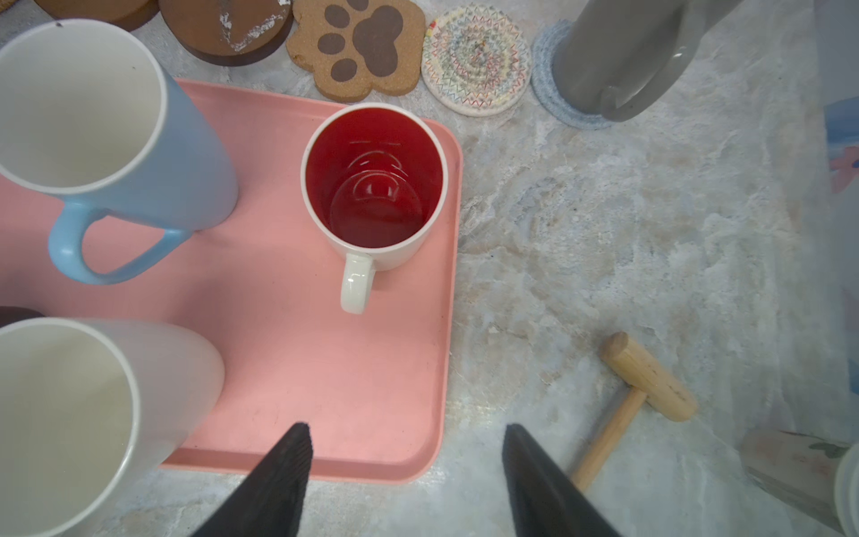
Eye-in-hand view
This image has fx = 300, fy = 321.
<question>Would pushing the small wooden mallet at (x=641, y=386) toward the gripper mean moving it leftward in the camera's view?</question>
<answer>Yes.</answer>
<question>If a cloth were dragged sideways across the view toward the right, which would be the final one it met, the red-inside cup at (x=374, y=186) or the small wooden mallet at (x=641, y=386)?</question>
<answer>The small wooden mallet.</answer>
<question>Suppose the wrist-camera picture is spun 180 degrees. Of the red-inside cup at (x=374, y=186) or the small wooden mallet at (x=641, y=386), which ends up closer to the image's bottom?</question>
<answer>The red-inside cup.</answer>
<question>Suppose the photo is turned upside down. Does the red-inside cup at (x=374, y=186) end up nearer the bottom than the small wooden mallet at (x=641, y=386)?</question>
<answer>Yes.</answer>
